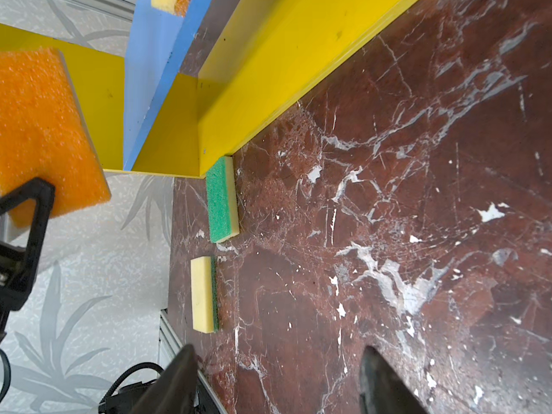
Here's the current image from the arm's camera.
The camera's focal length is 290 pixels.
Considering the green sponge at pixel (223,216) and the rectangular sponge at pixel (203,275), which is farther from the gripper's fingertip position?
=> rectangular sponge
In camera terms, the target is the orange-backed sponge at pixel (10,90): what left/right, up/down and forward/back move should the rectangular sponge at pixel (203,275) make to get there? I need it in centimeters.
=> left 6.9; up 20.0; back 28.7
